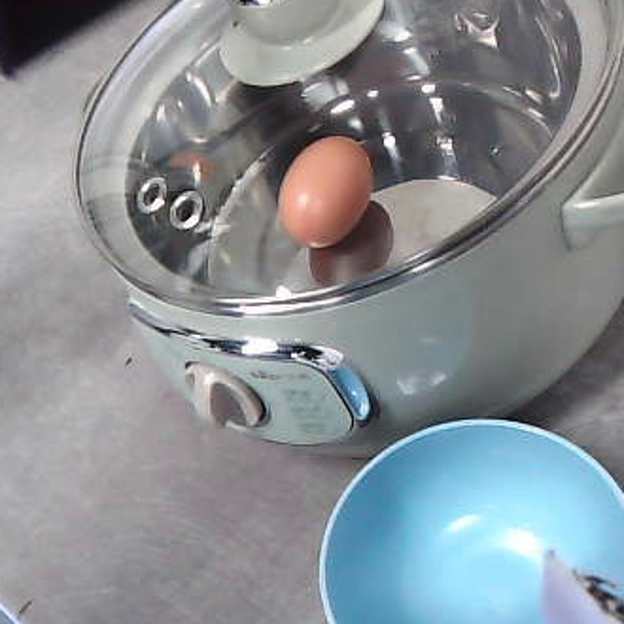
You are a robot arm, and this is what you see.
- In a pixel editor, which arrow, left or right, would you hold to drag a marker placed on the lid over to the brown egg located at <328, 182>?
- Left
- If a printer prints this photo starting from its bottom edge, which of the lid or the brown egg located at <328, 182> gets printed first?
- The brown egg
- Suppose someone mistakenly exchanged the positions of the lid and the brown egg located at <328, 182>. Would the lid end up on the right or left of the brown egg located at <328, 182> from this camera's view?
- Left
